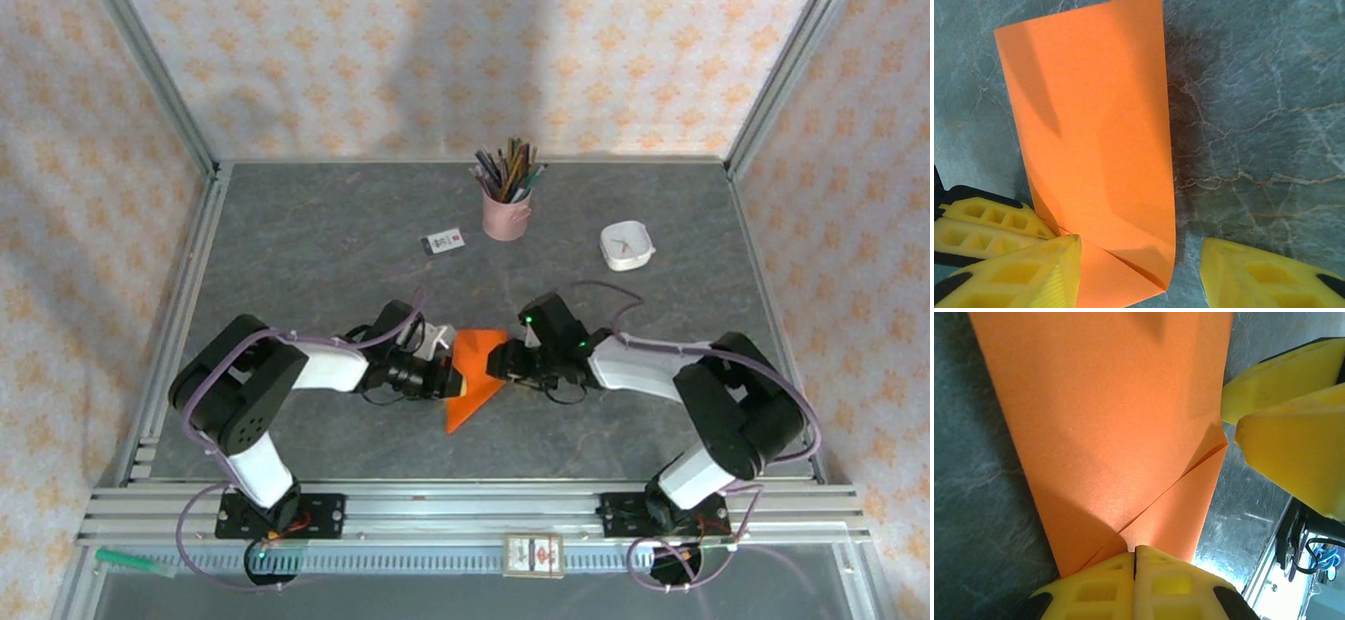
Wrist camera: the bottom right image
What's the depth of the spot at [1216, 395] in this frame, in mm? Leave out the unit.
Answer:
120
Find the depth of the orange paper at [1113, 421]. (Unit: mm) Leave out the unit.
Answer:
74
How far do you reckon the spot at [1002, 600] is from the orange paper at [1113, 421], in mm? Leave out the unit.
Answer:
55
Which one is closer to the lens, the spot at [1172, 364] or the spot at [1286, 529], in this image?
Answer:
spot at [1172, 364]
